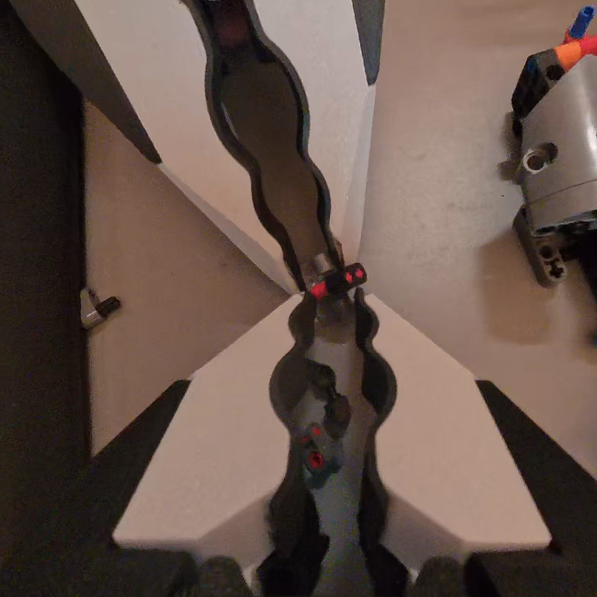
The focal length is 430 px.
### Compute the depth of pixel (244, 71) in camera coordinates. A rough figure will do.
20 centimeters

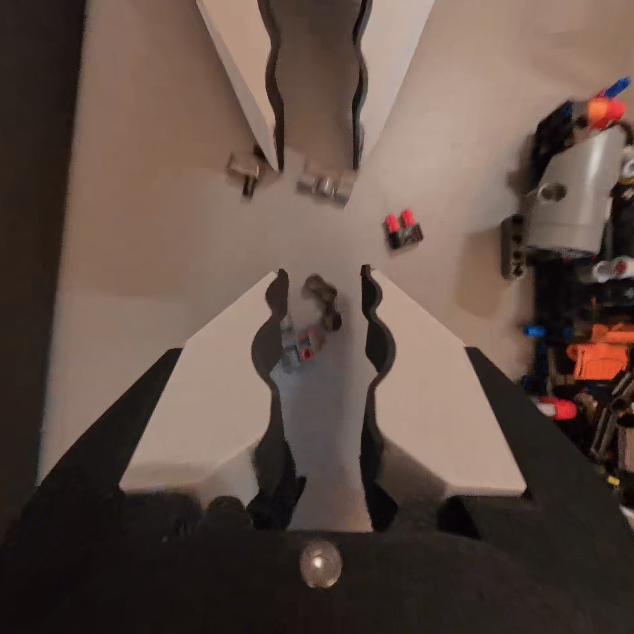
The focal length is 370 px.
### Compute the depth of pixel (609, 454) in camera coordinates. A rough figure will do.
14 centimeters

